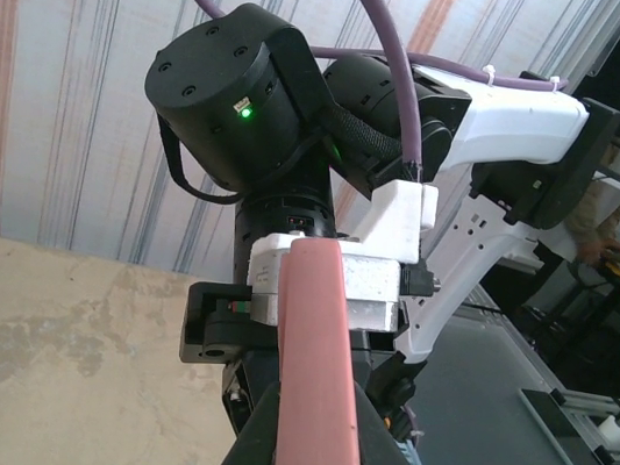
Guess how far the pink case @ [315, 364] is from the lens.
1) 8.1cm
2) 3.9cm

1

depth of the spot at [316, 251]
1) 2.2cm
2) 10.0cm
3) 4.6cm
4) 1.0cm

2

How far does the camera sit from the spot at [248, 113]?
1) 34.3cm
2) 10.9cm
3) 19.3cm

3

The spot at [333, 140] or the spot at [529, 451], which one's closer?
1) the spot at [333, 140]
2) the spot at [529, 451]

1

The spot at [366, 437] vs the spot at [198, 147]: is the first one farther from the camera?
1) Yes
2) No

2

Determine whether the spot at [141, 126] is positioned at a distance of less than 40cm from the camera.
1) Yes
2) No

2

